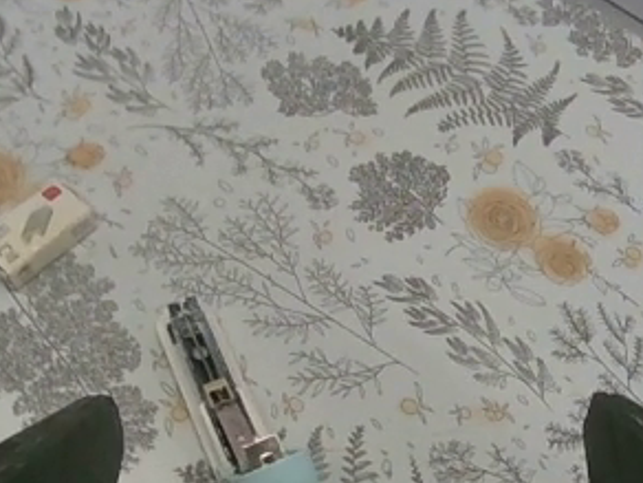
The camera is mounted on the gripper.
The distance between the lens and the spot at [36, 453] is 112 mm.
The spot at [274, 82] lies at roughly 537 mm from the camera.
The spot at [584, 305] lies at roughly 456 mm from the camera.
